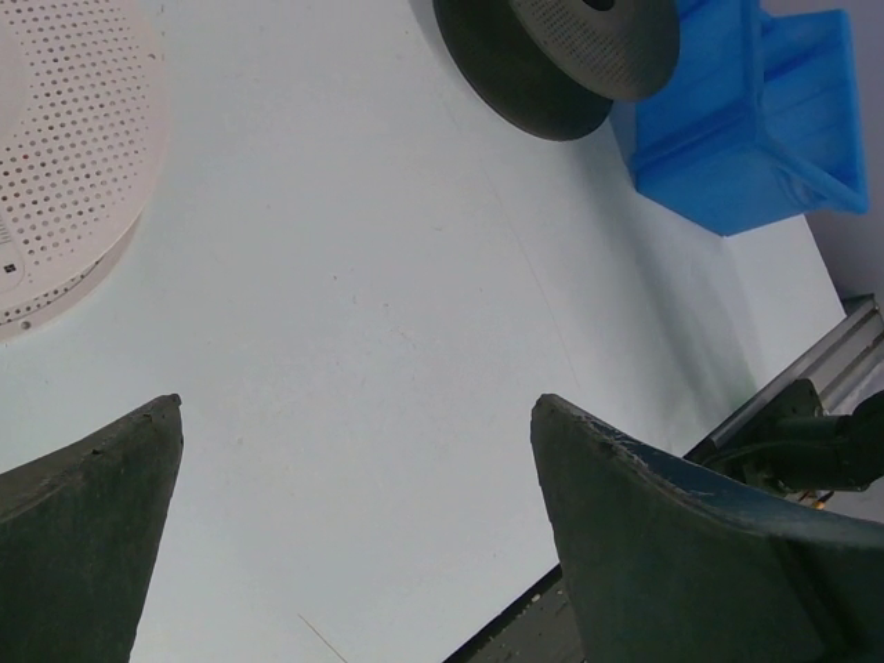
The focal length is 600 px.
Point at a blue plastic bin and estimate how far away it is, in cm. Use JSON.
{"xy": [747, 159], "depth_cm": 44.9}
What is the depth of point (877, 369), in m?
0.667
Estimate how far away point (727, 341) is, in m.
0.546
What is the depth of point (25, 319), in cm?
27.8
